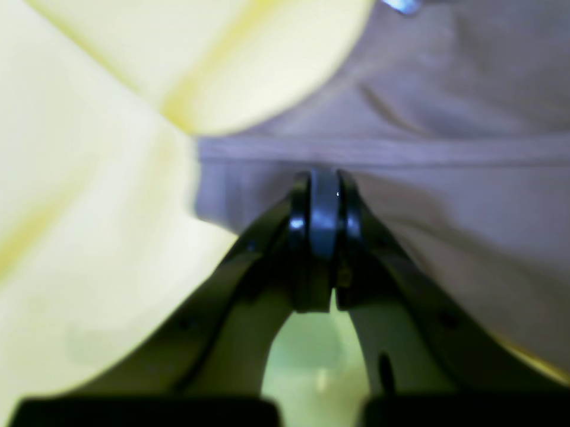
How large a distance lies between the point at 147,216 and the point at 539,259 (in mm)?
159

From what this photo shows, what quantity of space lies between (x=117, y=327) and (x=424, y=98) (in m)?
0.155

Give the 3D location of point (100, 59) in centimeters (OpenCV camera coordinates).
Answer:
(-8.4, -7.1, 15.8)

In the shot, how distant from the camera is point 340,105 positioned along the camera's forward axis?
14.2 centimetres

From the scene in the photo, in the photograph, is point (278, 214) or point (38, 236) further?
point (38, 236)

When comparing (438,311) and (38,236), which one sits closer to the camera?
(438,311)

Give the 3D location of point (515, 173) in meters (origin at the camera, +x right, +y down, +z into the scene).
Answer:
(0.094, -0.017, 0.123)

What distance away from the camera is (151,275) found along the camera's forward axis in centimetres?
13.5

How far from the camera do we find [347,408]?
4.79 inches

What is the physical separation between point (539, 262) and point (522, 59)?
3.48 inches

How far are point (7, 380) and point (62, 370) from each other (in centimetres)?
2.1

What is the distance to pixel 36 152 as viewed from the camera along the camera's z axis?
149 mm

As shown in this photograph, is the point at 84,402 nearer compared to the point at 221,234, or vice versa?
the point at 84,402

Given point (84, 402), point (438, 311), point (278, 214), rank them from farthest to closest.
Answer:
point (278, 214) > point (438, 311) > point (84, 402)

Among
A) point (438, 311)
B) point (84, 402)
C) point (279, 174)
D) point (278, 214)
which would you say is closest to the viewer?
point (84, 402)

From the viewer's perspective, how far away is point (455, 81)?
134 millimetres

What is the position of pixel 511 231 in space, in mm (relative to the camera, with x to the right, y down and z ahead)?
(91, 7, 121)

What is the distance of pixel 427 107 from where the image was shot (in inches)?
5.28

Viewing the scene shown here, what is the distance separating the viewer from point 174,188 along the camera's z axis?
144 millimetres

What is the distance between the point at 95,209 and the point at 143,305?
0.150ft

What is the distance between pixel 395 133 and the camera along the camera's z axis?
135mm

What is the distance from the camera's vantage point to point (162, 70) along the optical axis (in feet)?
0.495

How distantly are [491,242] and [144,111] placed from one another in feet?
0.521
